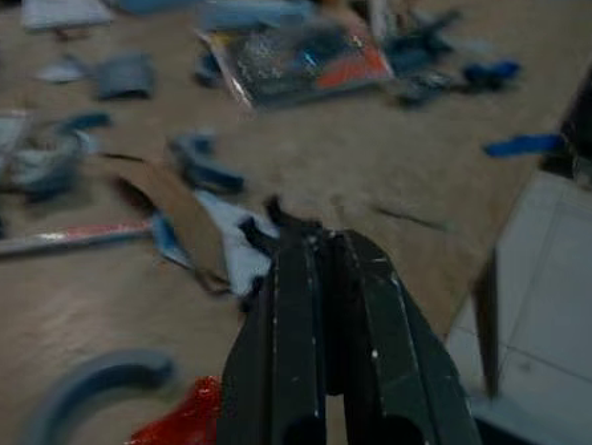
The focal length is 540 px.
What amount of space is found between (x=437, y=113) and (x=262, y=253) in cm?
21.4

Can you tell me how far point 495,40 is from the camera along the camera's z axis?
551mm

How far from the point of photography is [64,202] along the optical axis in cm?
32.1

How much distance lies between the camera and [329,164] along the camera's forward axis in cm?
35.4

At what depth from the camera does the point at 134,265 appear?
0.275 m

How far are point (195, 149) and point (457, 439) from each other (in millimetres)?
304

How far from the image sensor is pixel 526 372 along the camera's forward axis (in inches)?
39.27

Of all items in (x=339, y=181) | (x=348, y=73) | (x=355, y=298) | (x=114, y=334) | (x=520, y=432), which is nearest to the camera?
(x=355, y=298)

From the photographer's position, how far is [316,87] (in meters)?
0.442

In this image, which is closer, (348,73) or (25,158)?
(25,158)

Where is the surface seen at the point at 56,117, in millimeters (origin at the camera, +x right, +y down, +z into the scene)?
(-184, -81, 406)

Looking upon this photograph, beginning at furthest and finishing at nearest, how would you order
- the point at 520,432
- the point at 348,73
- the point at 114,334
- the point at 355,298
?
the point at 520,432, the point at 348,73, the point at 114,334, the point at 355,298

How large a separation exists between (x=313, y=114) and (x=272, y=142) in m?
0.056

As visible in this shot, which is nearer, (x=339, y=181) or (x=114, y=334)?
(x=114, y=334)

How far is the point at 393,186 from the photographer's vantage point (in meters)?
0.331

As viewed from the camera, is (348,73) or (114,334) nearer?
(114,334)

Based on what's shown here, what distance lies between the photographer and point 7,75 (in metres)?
0.483

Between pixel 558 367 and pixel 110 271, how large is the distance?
3.135 ft

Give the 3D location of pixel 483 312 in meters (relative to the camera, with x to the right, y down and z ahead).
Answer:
(0.297, 0.141, 0.874)

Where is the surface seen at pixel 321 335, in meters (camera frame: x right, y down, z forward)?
(0.004, 0.015, 0.075)

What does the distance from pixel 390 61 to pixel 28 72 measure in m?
0.332

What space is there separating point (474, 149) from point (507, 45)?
0.227 meters

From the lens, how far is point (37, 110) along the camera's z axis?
16.35 inches
